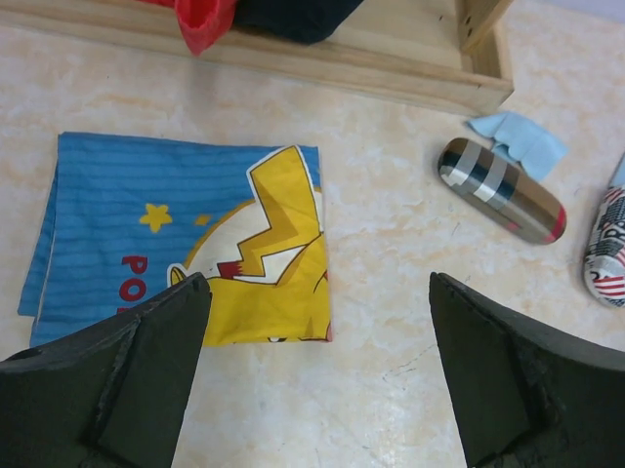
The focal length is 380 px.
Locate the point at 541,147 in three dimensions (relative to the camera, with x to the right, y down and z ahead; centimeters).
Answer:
(28.1, -10.9, 47.5)

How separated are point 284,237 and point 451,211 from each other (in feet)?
0.643

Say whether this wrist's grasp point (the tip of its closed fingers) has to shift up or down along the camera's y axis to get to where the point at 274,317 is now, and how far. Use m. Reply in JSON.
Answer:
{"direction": "down", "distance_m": 0.050}

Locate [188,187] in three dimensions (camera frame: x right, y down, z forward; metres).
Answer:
(-0.118, -0.043, 0.350)

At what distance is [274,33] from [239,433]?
1.219 ft

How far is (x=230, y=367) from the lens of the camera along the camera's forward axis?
0.320 meters

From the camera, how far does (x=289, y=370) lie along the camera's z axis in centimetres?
33.0

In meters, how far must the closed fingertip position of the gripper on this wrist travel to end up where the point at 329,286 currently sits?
0.217

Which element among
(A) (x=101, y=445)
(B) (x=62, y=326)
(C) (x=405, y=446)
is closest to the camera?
(A) (x=101, y=445)

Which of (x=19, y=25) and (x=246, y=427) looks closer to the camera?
(x=246, y=427)

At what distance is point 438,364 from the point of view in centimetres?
36.1

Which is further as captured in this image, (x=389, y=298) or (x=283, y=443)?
(x=389, y=298)

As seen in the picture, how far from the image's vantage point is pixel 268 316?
0.316 m

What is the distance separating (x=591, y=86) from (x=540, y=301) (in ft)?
1.182

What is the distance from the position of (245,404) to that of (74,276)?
0.170m

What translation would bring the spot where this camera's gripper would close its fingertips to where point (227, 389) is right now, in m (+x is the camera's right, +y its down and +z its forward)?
(-0.076, 0.109, 0.165)

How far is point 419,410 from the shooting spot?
34.2 cm

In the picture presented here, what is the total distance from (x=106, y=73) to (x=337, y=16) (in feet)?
0.829

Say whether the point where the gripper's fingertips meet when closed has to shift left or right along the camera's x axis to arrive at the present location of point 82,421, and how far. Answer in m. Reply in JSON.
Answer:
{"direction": "left", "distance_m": 0.045}

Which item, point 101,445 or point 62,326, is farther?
point 62,326

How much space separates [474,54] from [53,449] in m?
0.567

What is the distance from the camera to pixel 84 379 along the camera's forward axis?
0.071 metres

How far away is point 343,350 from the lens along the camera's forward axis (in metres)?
0.345

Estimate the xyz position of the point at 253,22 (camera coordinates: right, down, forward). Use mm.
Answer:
(-59, -194, 345)

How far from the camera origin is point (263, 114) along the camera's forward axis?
41.2cm

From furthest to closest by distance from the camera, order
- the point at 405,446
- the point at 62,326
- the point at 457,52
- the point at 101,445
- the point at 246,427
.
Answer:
the point at 457,52
the point at 405,446
the point at 246,427
the point at 62,326
the point at 101,445

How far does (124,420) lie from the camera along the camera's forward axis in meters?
0.086
